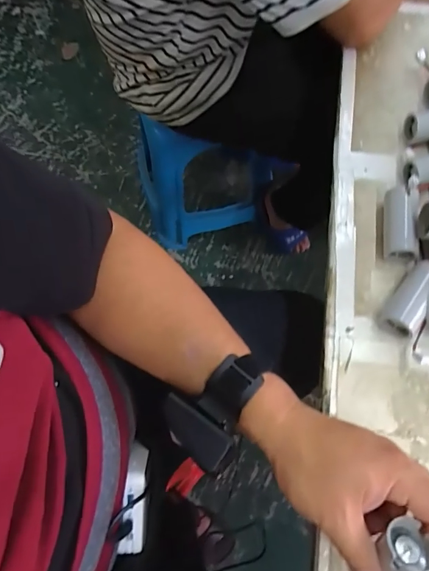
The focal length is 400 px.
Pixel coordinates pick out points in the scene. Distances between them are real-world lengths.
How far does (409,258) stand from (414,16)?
0.367m

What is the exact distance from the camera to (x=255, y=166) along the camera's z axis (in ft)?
4.214

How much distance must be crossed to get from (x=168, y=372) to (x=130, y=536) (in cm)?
14.5

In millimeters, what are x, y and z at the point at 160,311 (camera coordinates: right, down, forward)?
(-42, 23, 326)

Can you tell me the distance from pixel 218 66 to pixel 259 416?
0.585 metres

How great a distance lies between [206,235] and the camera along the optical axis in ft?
4.131

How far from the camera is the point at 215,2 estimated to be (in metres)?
0.560

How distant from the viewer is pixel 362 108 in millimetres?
499

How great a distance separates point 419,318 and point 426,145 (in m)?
0.222

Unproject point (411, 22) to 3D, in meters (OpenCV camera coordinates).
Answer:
(0.268, -0.351, 0.536)

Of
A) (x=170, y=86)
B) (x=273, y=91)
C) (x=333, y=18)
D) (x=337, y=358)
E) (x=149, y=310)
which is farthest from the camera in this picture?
(x=273, y=91)

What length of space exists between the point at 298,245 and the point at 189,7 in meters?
0.745

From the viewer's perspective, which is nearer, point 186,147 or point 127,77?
point 127,77

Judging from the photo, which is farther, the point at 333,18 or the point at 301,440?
the point at 333,18

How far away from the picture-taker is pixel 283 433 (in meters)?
0.288

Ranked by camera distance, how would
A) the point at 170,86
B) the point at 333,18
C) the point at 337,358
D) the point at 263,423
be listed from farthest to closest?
the point at 170,86 > the point at 333,18 > the point at 337,358 > the point at 263,423

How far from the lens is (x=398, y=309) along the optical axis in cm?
35.6

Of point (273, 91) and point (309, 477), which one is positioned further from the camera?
point (273, 91)

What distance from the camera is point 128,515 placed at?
33.4 centimetres

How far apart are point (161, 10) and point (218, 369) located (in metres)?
0.516

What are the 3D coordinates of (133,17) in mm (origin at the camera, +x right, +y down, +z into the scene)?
(-113, -381, 592)

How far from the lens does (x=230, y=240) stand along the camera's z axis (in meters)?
1.240

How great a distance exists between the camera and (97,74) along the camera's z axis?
1543mm
